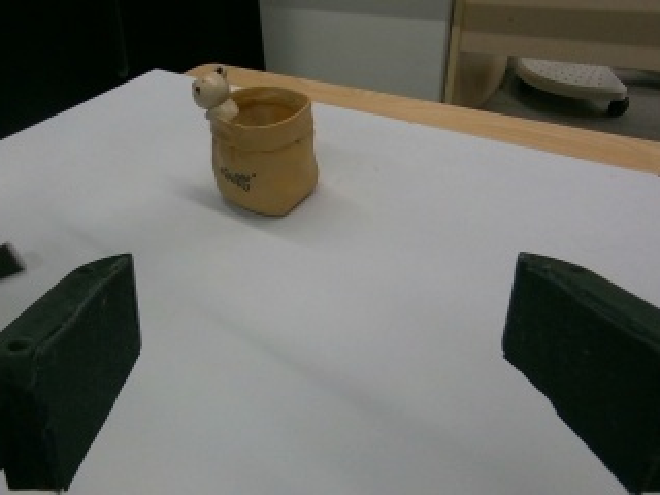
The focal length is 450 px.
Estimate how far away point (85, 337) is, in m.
0.072
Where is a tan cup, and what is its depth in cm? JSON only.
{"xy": [265, 170], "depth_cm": 31.9}
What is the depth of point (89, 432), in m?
0.073
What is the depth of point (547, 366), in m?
0.089
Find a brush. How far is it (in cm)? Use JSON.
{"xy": [1, 262], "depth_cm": 33.0}
